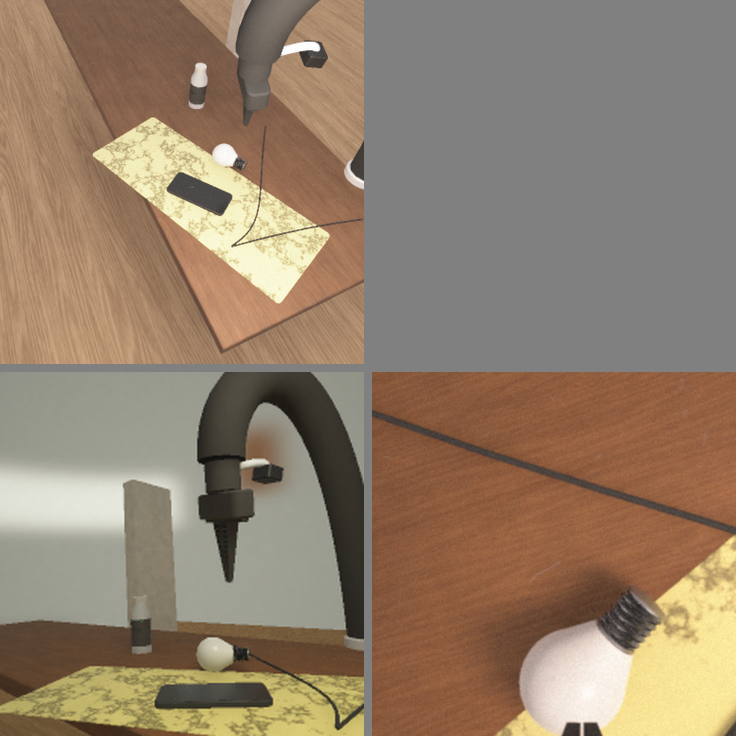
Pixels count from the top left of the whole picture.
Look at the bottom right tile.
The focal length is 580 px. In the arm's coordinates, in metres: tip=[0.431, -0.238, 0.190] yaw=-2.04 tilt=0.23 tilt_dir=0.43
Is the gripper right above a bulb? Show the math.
Bulb: at (587, 665)
Spot straight below the gripper: (621, 646)
Error right in the picture ~ -0.016 m
Error up in the picture ~ -0.007 m
Picture right, in the arm's axes = (cos(yaw), sin(yaw)) = (cos(-2.04), sin(-2.04)) = (-0.452, -0.892)
Picture up, in the arm's axes = (-sin(yaw), cos(yaw)) = (0.892, -0.452)
Move = error right * picture right + error up * picture up = -0.016 * (-0.452, -0.892) + (-0.007) * (0.892, -0.452) = (0.001, 0.017) m
Target = tip + move = (0.431, -0.238) + (0.001, 0.017) = (0.432, -0.221) m
Length of the move = sqrt(0.001**2 + 0.017**2) = 0.017 m
Lined up (within 0.02 m)? 0.017 < 0.02, so yes
